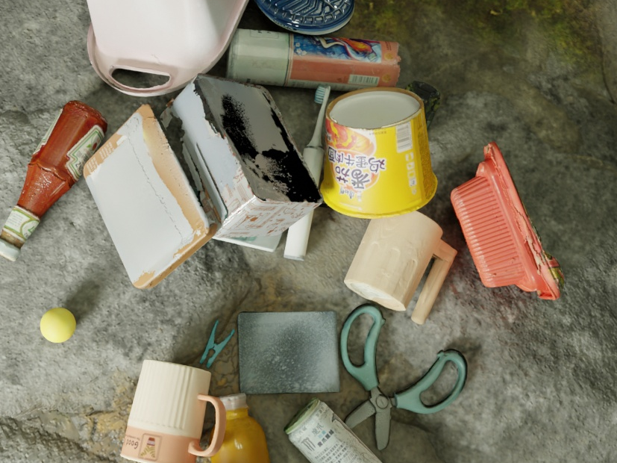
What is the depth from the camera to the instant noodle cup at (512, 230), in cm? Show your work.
Edges: (484, 147), (560, 295)
Real size parallel to the image plane: about 19.5 cm
Size in the image = sqrt((560 - 484)^2 + (295 - 147)^2) = 166 px
Focal length: about 680 px
Distance = focal length * real size / size in the image = 680 * 19.5 / 166 = 79.9 cm
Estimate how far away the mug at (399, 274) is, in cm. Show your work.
Edges: (423, 214), (381, 306)
Real size parallel to the image plane: about 12.2 cm
Size in the image = sqrt((423 - 381)^2 + (306 - 214)^2) = 101 px
Distance = focal length * real size / size in the image = 680 * 12.2 / 101 = 82.1 cm
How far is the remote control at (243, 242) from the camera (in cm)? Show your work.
Edges: (196, 197), (279, 245)
Real size parallel to the image plane: about 11.8 cm
Size in the image = sqrt((279 - 196)^2 + (245 - 197)^2) = 96 px
Distance = focal length * real size / size in the image = 680 * 11.8 / 96 = 83.6 cm
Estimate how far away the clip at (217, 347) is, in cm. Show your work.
Edges: (231, 330), (209, 368)
Real size parallel to the image plane: about 5.2 cm
Size in the image = sqrt((231 - 209)^2 + (368 - 330)^2) = 44 px
Distance = focal length * real size / size in the image = 680 * 5.2 / 44 = 80.4 cm
